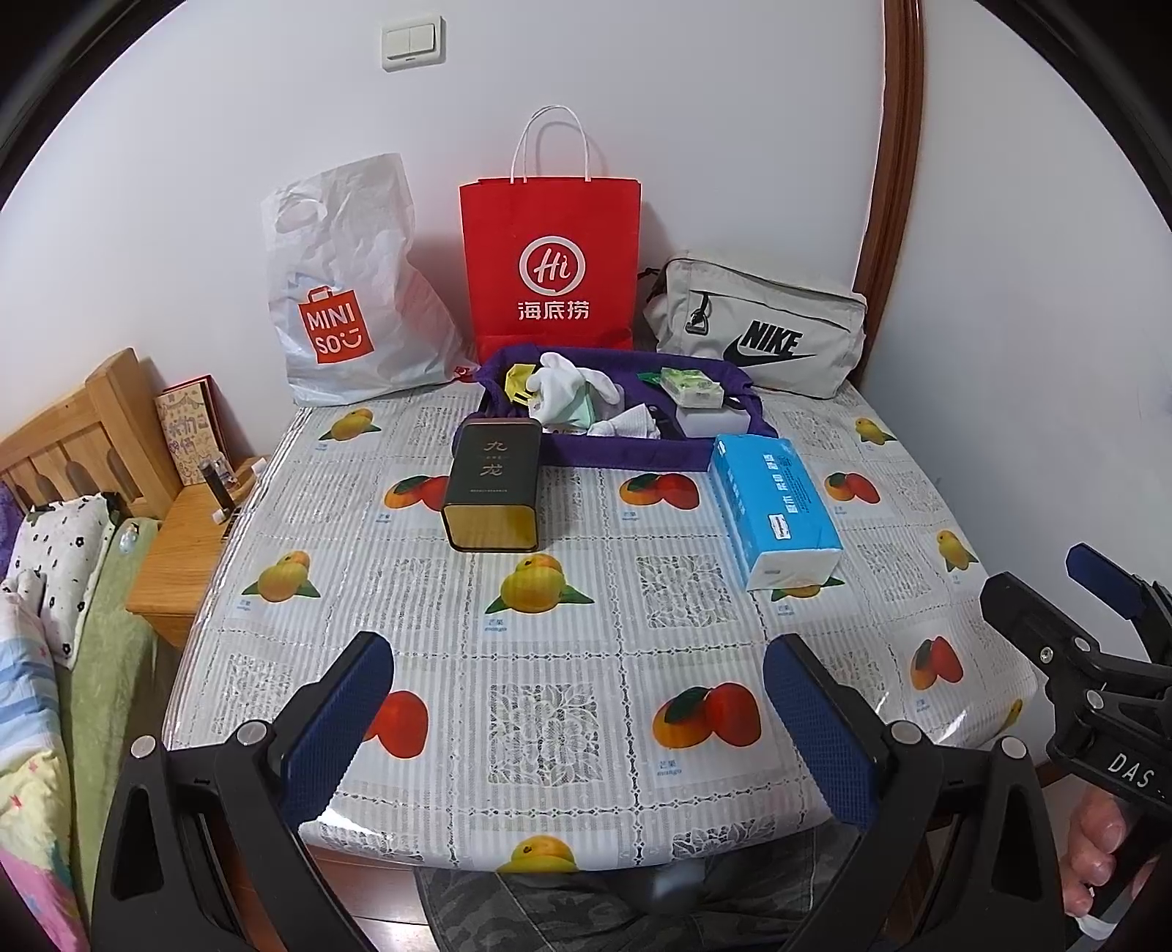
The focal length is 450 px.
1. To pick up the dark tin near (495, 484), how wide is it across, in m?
Roughly 0.077 m.
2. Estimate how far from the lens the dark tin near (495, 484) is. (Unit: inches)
It's about 14.6 in away.
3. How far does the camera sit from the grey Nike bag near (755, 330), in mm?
About 570 mm from the camera.
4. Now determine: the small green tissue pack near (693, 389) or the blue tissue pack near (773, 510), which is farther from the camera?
Looks like the small green tissue pack.
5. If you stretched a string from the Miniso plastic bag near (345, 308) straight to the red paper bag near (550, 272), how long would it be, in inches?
That's roughly 10.4 in.
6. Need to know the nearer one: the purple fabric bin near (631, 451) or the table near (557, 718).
Going with the table.
